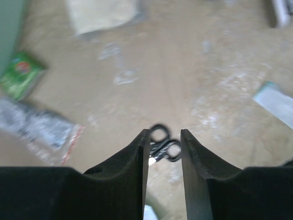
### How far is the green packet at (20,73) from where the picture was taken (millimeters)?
Approximately 256 millimeters.

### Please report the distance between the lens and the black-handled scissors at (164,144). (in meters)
0.290 meters.

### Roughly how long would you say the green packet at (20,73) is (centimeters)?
6.1 centimeters.

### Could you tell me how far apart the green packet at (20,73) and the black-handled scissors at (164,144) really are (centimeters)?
Roughly 21.4 centimeters.

